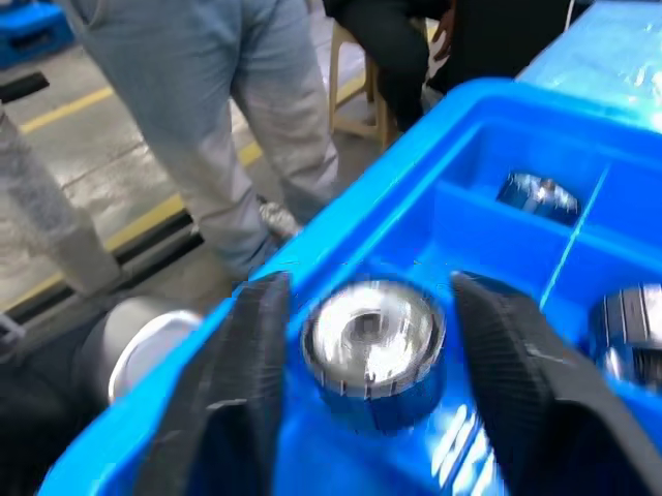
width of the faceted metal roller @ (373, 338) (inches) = 1.3
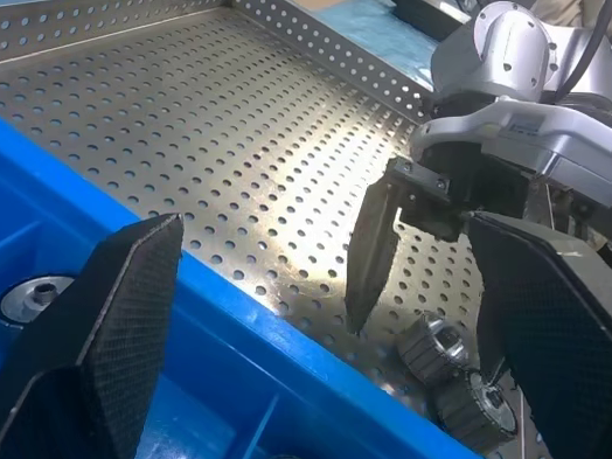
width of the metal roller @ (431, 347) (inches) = 1.4
